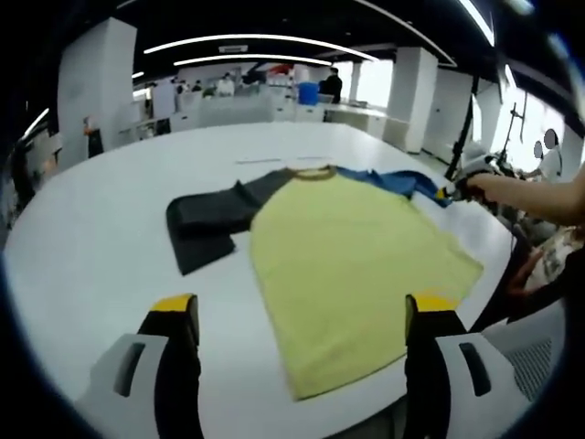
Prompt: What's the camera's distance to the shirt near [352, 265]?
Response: approx. 24.7 cm

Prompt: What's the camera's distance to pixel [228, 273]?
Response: approx. 22.5 cm

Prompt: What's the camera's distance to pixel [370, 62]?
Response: approx. 419.8 cm

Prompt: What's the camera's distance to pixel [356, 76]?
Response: approx. 483.4 cm

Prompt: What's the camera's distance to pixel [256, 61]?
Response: approx. 473.9 cm

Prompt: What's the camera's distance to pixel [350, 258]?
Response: approx. 25.8 cm

